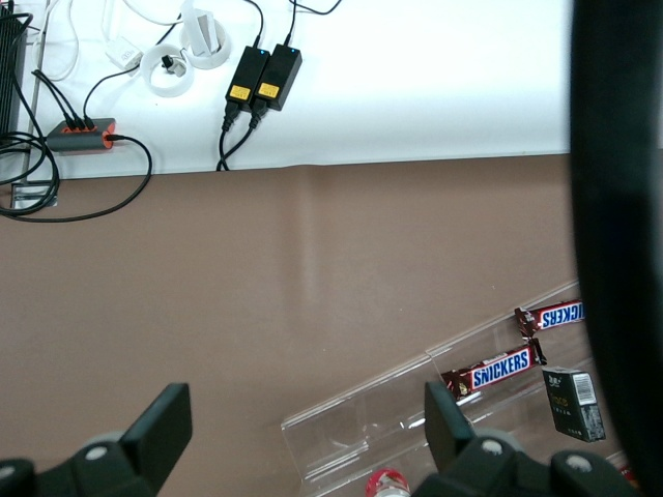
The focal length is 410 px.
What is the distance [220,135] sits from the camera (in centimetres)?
65.5

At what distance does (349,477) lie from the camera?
20.51 inches

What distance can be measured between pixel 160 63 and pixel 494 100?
54.4 centimetres

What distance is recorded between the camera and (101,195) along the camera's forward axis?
2.151 ft

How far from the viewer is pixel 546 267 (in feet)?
1.956

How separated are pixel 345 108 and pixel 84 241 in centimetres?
45.3

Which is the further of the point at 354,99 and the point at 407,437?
the point at 354,99

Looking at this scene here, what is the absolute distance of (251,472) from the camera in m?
0.533

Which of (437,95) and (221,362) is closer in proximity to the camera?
(221,362)

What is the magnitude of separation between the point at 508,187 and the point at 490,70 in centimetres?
19.8

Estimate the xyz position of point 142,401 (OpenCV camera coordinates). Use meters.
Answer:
(-0.271, 0.216, 0.573)

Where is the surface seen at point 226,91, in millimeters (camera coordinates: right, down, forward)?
(-181, -250, 669)

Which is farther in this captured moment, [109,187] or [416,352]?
[109,187]

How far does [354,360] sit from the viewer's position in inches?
22.28

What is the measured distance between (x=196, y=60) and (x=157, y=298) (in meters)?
0.387

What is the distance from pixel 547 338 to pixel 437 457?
0.500 meters

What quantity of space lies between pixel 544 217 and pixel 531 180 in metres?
0.068

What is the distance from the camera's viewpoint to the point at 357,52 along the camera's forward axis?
0.696 meters

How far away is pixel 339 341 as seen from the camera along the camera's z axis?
573 mm

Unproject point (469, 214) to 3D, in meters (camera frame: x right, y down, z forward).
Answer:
(0.204, -0.047, 0.636)

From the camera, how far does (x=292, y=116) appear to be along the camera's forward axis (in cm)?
66.1
